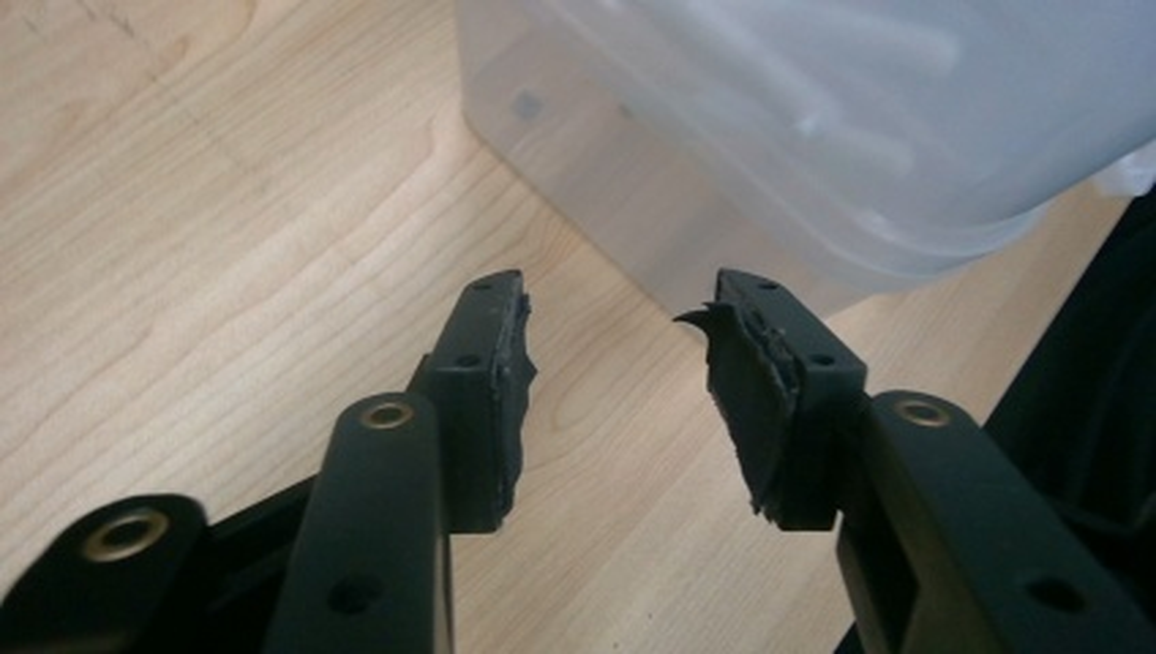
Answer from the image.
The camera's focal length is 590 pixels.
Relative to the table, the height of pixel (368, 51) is 0.0 inches.
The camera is 8.8 inches above the table.
